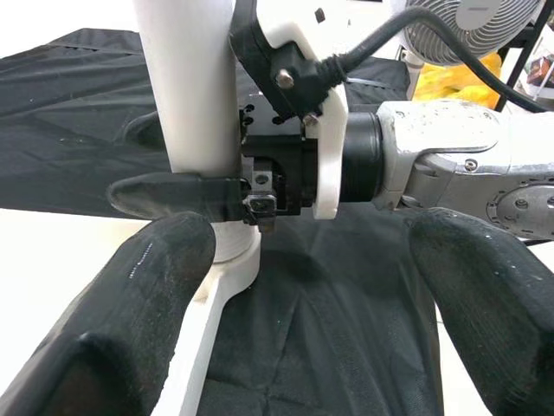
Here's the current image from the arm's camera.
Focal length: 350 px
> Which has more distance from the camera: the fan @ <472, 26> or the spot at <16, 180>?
The fan @ <472, 26>, it's more distant.
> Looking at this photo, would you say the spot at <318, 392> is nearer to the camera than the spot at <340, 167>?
No
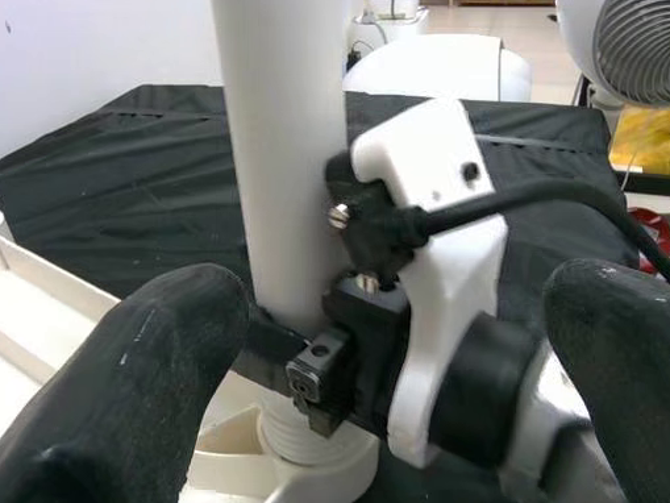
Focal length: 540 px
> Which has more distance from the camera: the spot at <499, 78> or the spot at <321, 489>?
The spot at <499, 78>, it's more distant.
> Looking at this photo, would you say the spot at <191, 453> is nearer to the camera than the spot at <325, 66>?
Yes
